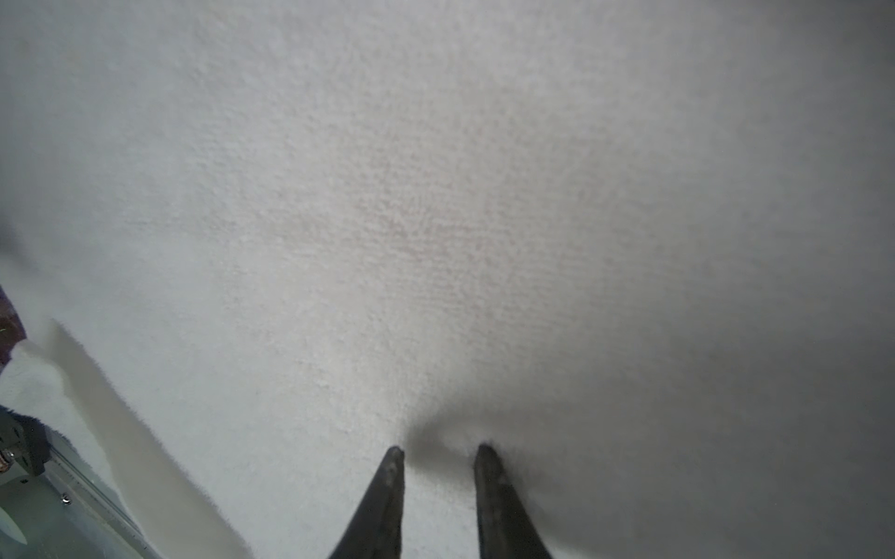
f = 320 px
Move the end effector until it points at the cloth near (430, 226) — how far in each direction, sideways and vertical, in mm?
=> 0 left; 64 up
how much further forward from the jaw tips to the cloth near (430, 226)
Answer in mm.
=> 13
